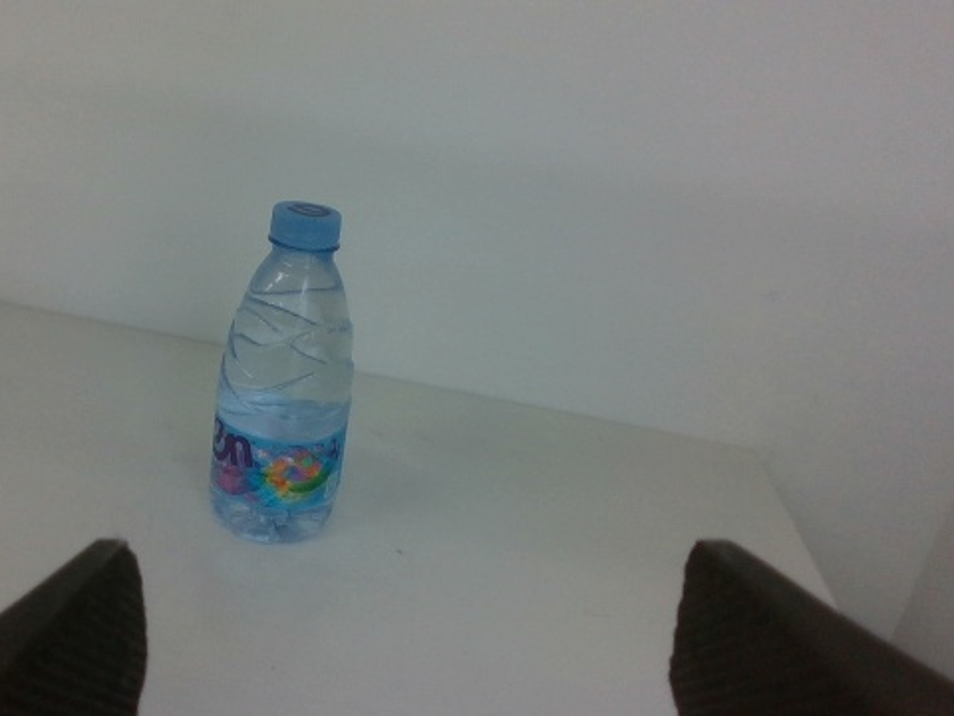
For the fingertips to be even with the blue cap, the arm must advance 30.3 centimeters.
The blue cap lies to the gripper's left.
